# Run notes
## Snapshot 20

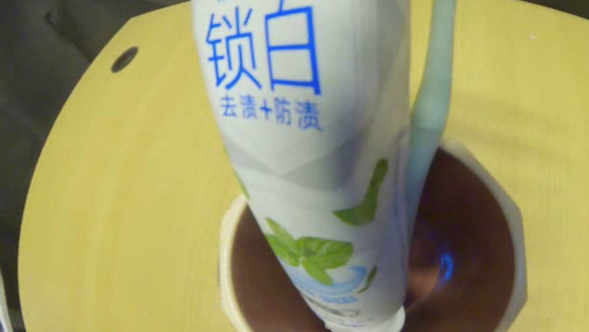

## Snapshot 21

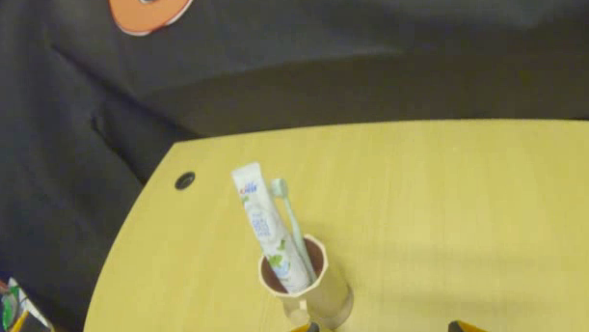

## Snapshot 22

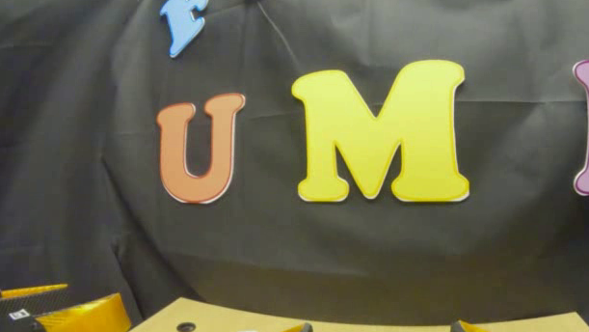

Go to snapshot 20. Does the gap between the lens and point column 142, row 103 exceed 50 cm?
No.
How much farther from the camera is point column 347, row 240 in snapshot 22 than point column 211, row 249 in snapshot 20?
39 cm.
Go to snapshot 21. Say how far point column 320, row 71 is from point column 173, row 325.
54 cm.
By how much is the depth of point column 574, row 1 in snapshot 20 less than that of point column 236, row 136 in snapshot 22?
54 cm.
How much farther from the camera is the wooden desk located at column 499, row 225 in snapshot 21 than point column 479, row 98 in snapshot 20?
14 cm.
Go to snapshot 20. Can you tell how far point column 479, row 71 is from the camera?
23 cm.
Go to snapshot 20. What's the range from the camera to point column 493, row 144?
20 cm.
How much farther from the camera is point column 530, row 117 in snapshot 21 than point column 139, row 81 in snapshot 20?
8 cm.
